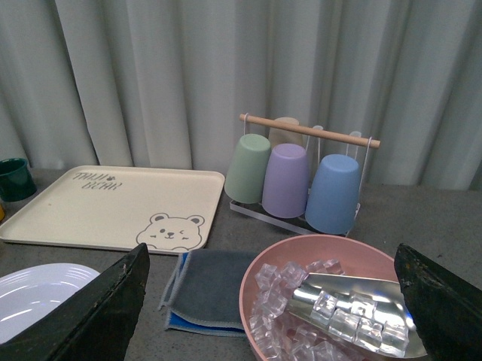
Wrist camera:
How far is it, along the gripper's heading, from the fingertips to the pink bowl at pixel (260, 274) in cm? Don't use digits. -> eighteen centimetres
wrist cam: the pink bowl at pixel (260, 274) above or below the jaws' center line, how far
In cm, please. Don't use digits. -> down twenty centimetres
